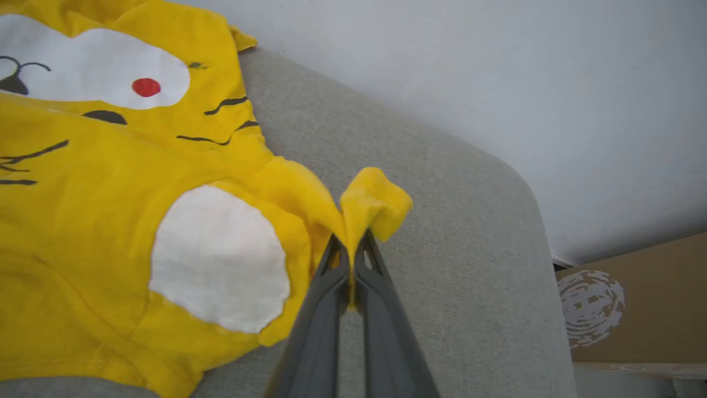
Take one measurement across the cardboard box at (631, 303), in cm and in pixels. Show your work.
Actual size ≈ 26.6 cm
Edge pixels: (631, 252), (631, 371)
Size in pixels = 371 − 252 = 119 px
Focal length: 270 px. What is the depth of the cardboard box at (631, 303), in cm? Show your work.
Distance from the camera = focal length × actual size ÷ size in pixels = 270 × 26.6 ÷ 119 = 60.4 cm
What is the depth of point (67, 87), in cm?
19.1
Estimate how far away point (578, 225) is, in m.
0.65
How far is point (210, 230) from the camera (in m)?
0.12
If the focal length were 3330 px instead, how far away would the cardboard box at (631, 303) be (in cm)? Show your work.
Distance from the camera = focal length × actual size ÷ size in pixels = 3330 × 26.6 ÷ 119 = 744.4 cm
